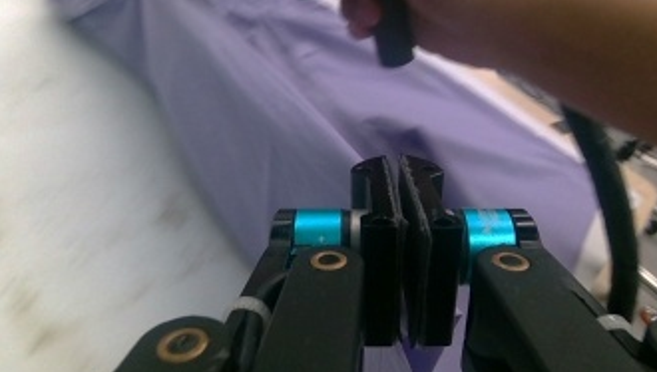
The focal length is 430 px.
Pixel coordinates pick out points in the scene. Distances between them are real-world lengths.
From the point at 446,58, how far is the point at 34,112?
0.753 feet

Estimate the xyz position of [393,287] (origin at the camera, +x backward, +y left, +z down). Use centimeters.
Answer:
(-8.4, -1.3, 2.0)

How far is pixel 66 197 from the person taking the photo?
0.20 m

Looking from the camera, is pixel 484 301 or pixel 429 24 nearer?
pixel 484 301

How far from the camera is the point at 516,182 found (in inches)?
13.70

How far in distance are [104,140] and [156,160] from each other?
29 millimetres

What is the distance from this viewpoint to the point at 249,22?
0.37 meters

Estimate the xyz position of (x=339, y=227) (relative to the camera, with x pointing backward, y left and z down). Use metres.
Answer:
(-0.088, -0.002, 0.008)

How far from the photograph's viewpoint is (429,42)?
0.821ft

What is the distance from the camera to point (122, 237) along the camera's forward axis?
19.8 centimetres

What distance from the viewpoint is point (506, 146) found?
0.38 m

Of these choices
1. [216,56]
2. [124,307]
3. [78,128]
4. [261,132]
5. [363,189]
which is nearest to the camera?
[363,189]

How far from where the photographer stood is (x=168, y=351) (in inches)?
2.27

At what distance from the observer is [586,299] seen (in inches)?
2.61

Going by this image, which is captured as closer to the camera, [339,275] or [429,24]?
[339,275]

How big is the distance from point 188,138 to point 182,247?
63 millimetres

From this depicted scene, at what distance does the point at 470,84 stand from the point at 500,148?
0.425 ft

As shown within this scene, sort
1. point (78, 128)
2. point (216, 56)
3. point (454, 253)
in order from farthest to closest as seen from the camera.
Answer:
point (78, 128), point (216, 56), point (454, 253)

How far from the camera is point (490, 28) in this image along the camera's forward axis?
0.704ft

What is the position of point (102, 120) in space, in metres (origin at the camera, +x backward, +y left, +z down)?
(-0.250, 0.126, -0.037)

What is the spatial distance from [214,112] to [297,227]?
0.480 feet

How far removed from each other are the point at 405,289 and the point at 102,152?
0.654 feet
